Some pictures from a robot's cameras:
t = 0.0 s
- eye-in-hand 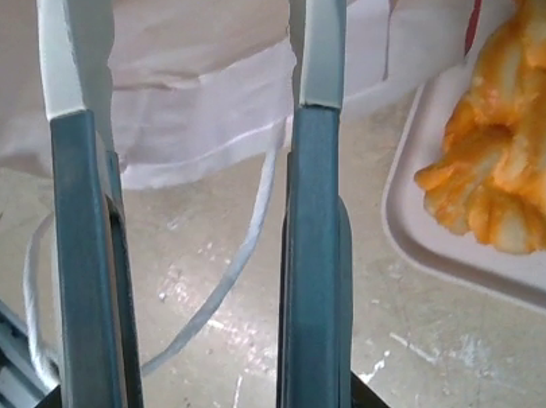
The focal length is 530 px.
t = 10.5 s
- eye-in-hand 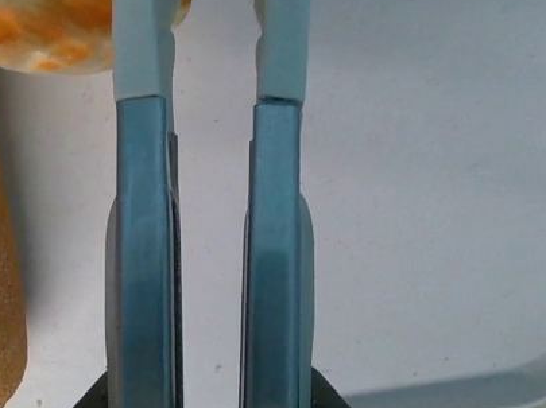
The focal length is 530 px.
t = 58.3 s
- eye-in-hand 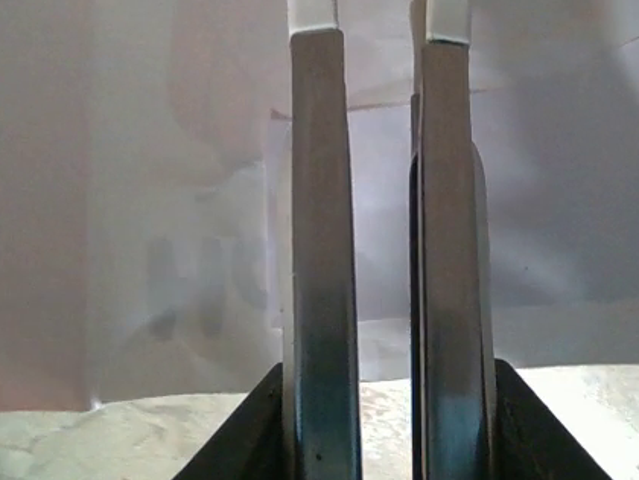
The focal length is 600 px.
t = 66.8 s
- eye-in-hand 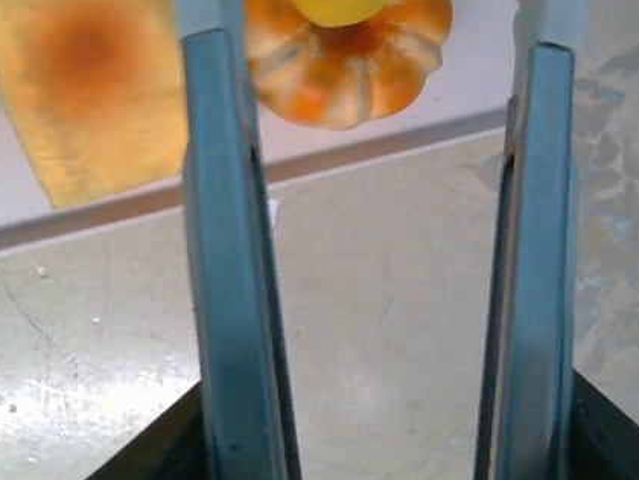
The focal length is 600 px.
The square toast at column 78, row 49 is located 16.1 cm from the end effector's fingertips.
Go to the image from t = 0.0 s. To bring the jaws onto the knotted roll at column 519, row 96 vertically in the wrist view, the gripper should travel 1.0 cm up.
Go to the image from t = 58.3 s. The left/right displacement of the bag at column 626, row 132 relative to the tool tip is 5.3 cm to the right.
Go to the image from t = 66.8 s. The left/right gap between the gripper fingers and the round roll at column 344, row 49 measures 1.8 cm to the left.
